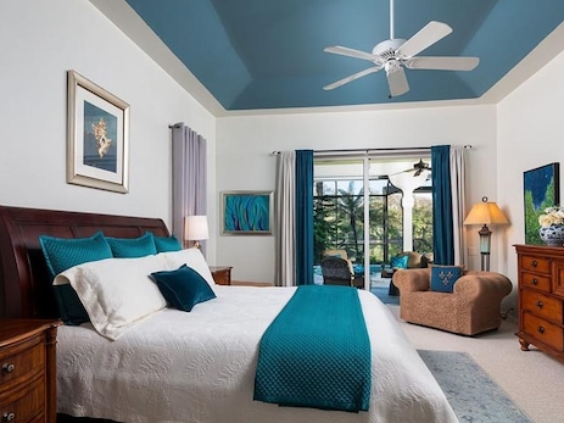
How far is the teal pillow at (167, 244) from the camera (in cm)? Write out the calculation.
Endpoints: (154, 244), (180, 242)
Real span ≈ 23.0 cm
Apparent span = √((180 − 154)² + (244 − 242)²) = 26 px
Focal length ≈ 340 px
Depth = focal length × real span ÷ apparent span = 340 × 23.0 ÷ 26 = 300.8 cm
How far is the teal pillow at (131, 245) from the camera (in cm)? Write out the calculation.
Endpoints: (110, 249), (155, 243)
Real span ≈ 33.8 cm
Apparent span = √((155 − 110)² + (249 − 243)²) = 45 px
Depth = focal length × real span ÷ apparent span = 340 × 33.8 ÷ 45 = 255.4 cm
